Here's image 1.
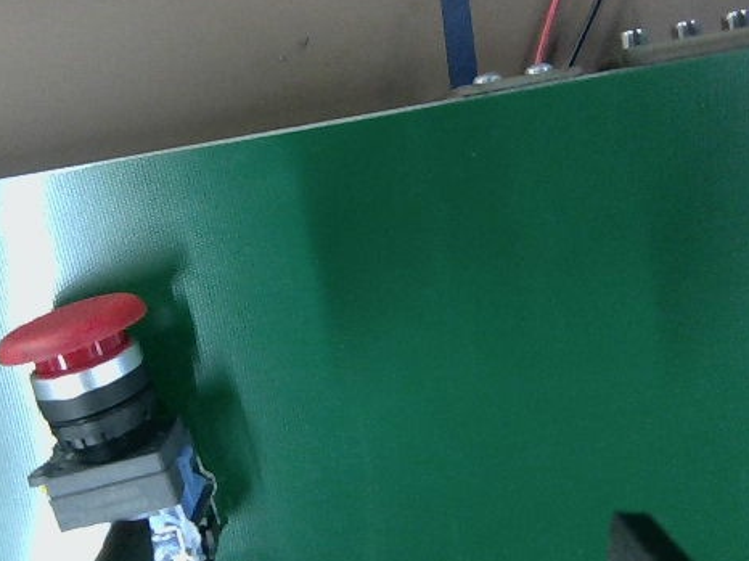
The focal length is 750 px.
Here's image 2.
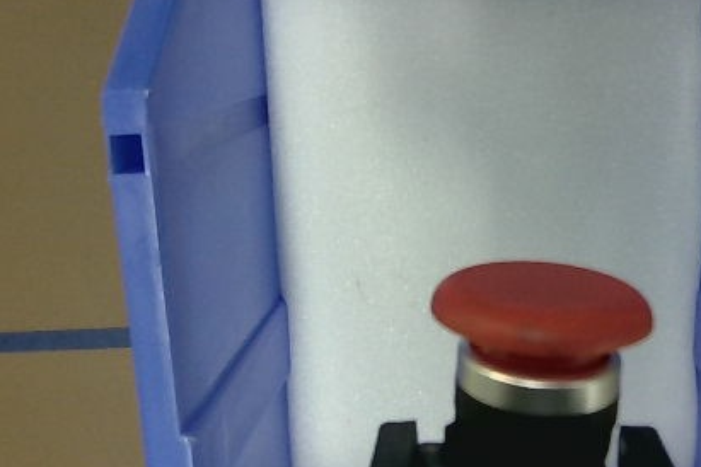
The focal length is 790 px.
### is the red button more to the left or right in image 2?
right

